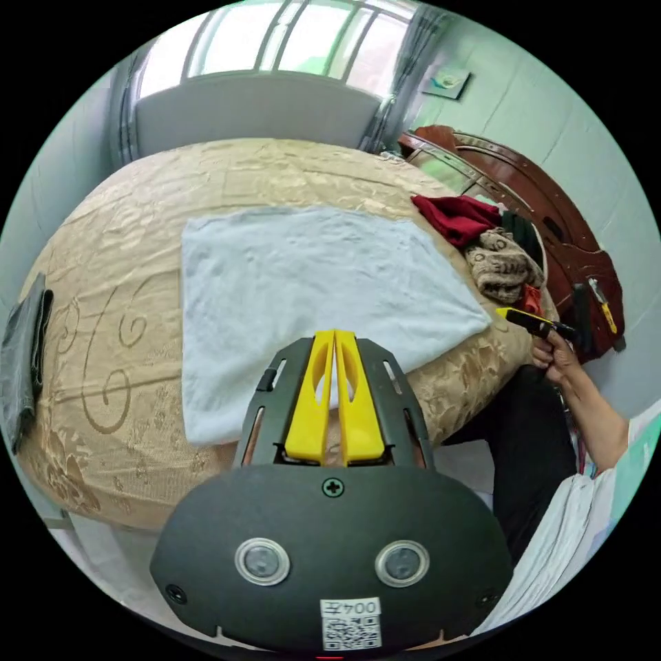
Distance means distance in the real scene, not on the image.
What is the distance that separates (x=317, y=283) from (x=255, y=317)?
0.095m

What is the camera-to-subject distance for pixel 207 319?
0.199 m

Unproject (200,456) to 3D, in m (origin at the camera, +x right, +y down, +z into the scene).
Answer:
(-0.129, 0.115, 0.139)

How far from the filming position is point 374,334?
24.6cm

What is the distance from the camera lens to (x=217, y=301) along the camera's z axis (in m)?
0.210

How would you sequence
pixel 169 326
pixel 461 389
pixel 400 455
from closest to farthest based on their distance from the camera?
pixel 400 455
pixel 169 326
pixel 461 389

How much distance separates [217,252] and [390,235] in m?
0.340

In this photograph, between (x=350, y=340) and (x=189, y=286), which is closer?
(x=350, y=340)

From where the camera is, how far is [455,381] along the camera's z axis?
0.806 ft

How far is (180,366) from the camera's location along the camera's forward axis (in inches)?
6.96

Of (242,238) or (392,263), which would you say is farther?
(392,263)

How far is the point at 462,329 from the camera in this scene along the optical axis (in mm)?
296

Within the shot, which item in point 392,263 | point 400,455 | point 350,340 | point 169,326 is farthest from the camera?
point 392,263

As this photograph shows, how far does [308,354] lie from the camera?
0.102 meters

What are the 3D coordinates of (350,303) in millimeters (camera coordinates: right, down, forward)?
(21, -45, 258)

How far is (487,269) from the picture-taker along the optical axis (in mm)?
390

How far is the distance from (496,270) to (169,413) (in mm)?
689

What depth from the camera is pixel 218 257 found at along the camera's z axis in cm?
23.3

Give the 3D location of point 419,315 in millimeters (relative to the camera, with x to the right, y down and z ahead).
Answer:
(133, -35, 284)

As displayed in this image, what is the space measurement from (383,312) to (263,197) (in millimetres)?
391

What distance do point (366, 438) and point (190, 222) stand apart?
41.2cm

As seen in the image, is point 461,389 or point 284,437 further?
point 461,389

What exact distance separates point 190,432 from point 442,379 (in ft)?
0.978
